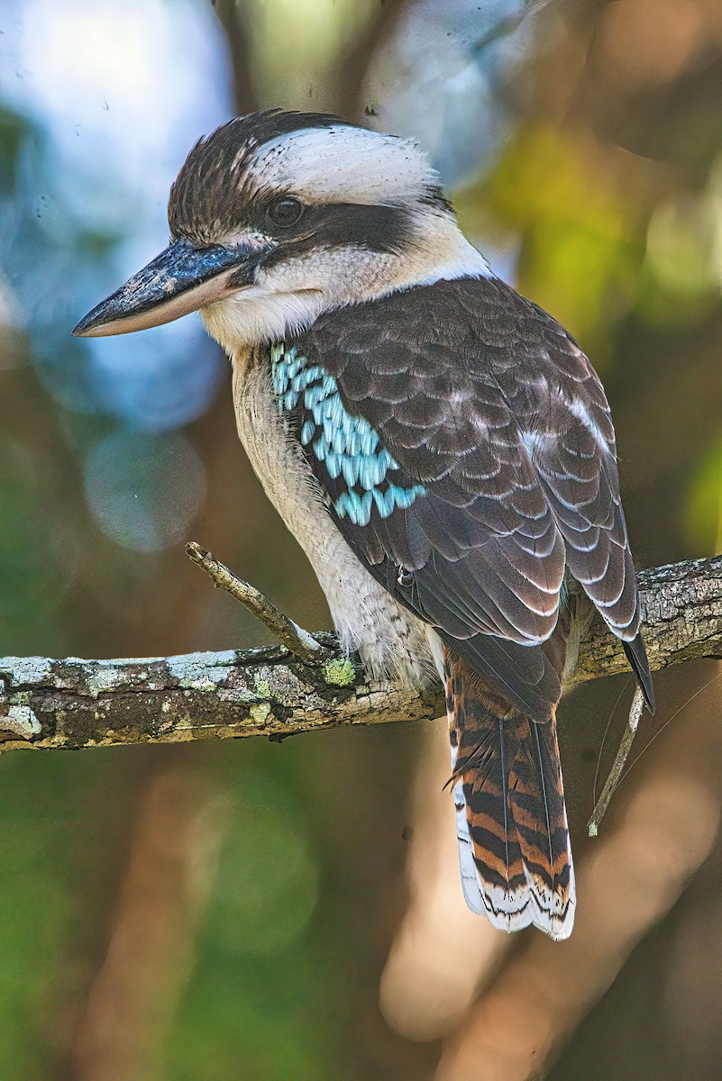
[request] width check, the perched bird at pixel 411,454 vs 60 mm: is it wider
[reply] yes
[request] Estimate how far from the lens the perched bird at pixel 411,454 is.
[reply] about 20.2 in
